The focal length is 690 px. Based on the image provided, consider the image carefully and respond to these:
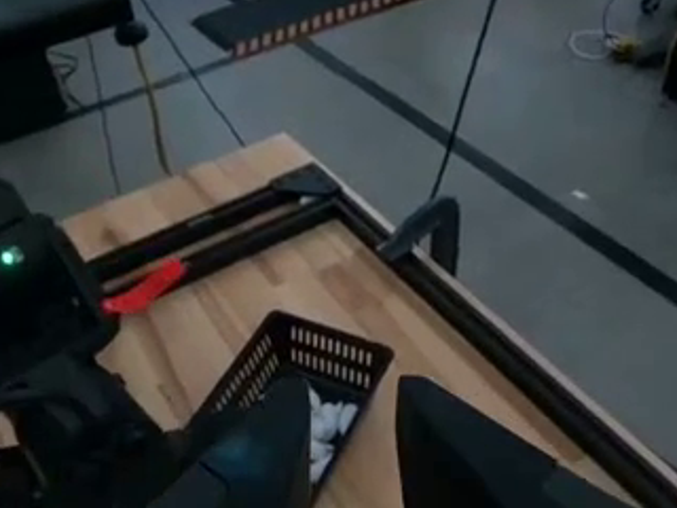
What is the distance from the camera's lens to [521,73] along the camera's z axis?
8.906 feet

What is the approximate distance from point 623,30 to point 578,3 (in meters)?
0.342

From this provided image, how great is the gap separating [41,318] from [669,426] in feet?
4.913

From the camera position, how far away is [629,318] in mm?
1752

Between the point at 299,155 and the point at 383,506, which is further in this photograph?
the point at 299,155

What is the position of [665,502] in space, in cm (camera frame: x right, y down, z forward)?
(22.4, 17.1, 48.2)

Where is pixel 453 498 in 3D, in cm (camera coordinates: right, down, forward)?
(1.4, 2.9, 8.2)

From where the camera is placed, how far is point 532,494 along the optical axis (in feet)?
0.225

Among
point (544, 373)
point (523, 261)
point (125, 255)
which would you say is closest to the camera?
point (544, 373)

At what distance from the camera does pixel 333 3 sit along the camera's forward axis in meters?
3.230

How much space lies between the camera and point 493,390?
1.888 feet

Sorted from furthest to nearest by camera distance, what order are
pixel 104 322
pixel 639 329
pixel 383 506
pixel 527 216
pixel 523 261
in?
pixel 527 216 → pixel 523 261 → pixel 639 329 → pixel 383 506 → pixel 104 322

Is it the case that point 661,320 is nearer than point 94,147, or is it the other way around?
point 661,320

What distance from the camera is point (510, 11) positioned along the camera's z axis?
3125 millimetres

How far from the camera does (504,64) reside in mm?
2782

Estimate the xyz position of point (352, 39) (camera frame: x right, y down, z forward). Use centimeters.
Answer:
(5.2, -92.1, 302.3)

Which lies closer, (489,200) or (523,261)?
(523,261)

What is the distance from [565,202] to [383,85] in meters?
0.923

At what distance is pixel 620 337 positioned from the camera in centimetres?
170.7

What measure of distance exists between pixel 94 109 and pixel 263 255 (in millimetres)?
2173

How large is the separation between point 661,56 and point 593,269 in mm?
1214

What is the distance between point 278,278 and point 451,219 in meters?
0.186

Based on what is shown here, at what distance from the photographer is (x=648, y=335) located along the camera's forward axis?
67.24 inches
